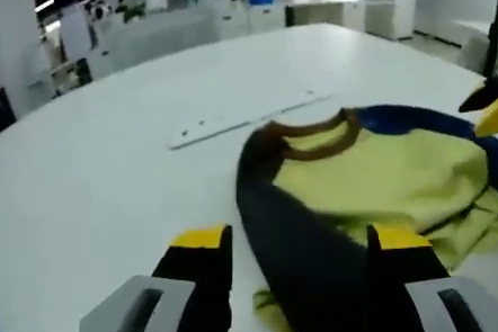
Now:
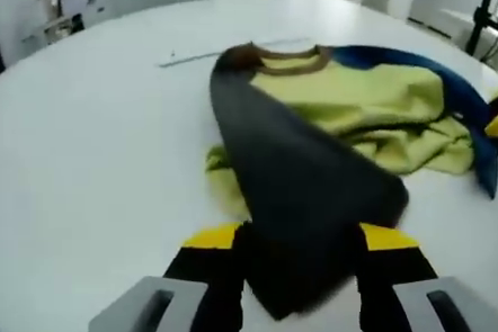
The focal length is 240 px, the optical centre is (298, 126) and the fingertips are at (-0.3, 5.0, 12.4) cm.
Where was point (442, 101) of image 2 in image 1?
[486, 174]
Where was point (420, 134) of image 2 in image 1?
[466, 216]
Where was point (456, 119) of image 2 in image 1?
out of view
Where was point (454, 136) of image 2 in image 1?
out of view
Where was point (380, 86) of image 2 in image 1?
[420, 162]
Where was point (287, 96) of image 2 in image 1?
[321, 193]
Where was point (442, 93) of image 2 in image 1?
[486, 166]
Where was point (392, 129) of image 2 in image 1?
[441, 228]
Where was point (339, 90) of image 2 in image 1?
[377, 174]
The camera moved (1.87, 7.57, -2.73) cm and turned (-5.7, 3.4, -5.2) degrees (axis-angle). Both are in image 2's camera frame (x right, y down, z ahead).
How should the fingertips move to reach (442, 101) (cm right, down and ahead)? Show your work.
Same point in image 1: (486, 174)
Lens distortion: too large to triangulate
Estimated depth ~ 23.4 cm
Right of the camera ~ 16.2 cm
Down from the camera ~ -2.8 cm
Offset = (right, down, depth) - fingertips = (16.2, -2.8, 23.4) - (-0.3, 5.0, 12.4) = (16.5, -7.8, 11.0) cm
Between the fingers? no
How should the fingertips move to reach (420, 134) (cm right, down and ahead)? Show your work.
Same point in image 1: (466, 216)
Lens distortion: too large to triangulate
Estimated depth ~ 22.8 cm
Right of the camera ~ 12.8 cm
Down from the camera ~ 0.8 cm
Offset = (right, down, depth) - fingertips = (12.8, 0.8, 22.8) - (-0.3, 5.0, 12.4) = (13.1, -4.2, 10.4) cm
Between the fingers? no
